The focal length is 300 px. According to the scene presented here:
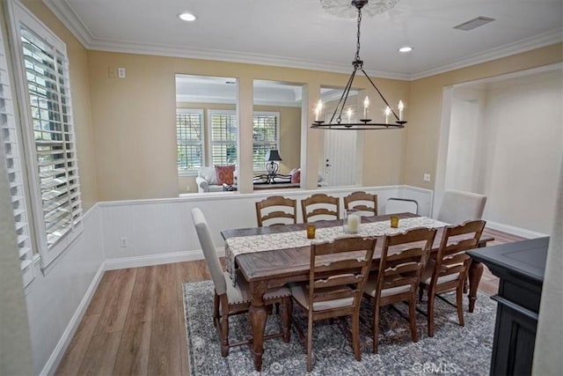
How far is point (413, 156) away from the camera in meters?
4.84

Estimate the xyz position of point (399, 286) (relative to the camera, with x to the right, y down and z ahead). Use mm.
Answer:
(861, 717, 2215)

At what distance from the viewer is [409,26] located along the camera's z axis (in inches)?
111

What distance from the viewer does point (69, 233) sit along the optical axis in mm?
2414

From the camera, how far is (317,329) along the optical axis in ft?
8.16

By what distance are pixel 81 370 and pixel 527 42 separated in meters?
4.93

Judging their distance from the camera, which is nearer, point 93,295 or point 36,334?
point 36,334

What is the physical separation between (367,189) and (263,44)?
2640mm

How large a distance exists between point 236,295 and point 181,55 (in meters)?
2.87

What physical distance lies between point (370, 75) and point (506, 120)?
2750 mm

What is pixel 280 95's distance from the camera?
8.28 m

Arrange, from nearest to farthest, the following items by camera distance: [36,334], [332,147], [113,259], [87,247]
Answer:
[36,334] → [87,247] → [113,259] → [332,147]

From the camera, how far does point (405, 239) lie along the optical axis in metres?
2.02

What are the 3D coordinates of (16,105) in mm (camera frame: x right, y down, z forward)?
(-1511, -471, 1733)

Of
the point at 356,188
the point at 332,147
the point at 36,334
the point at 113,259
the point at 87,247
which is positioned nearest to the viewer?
the point at 36,334

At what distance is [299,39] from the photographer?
10.6ft

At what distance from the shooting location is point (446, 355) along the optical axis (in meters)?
2.19

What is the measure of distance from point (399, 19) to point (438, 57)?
1516mm

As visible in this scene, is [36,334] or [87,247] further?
[87,247]

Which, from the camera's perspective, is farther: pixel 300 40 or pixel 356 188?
pixel 356 188

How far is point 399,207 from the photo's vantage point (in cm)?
461

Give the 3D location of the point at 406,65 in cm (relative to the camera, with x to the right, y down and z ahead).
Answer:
(174, -170, 422)

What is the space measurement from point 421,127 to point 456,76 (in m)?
0.84
